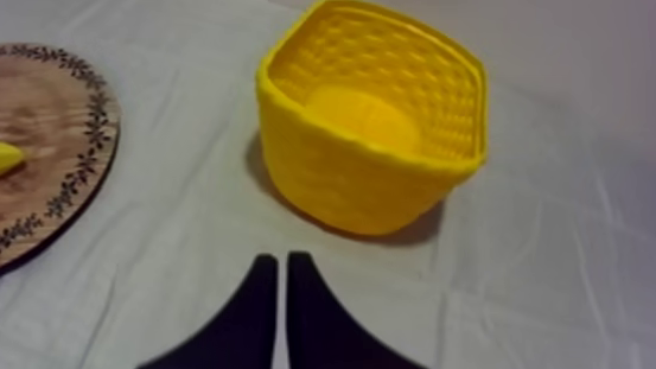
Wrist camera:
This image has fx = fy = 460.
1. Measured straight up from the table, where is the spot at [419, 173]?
10.1 centimetres
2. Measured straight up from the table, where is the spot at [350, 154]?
9.7 centimetres
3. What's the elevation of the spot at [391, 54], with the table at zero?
6.3 centimetres
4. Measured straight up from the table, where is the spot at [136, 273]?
0.0 centimetres
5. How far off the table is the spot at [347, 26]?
8.0 centimetres
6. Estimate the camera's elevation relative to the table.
30.3 centimetres
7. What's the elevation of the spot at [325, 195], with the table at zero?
4.4 centimetres
